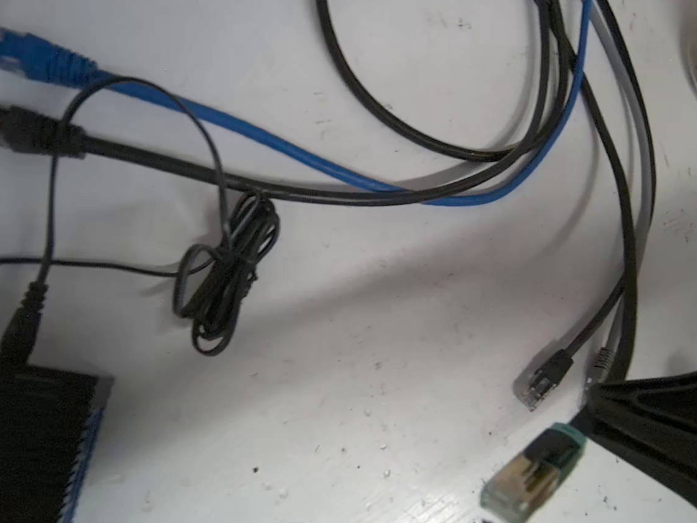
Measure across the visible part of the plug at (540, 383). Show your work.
Physical span ≈ 4.1 cm
Edge pixels: (522, 402), (569, 355)
Span in the image = sqrt((569 - 522)^2 + (402 - 355)^2) = 66 px
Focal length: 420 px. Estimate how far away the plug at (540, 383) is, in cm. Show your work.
Depth = focal length * physical span / span in the image = 420 * 4.1 / 66 = 26.1 cm
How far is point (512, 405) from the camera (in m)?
0.240
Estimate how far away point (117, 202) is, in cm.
17.1
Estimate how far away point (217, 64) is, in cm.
19.8
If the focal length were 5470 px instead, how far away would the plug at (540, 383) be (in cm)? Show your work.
Depth = focal length * physical span / span in the image = 5470 * 4.1 / 66 = 339.8 cm
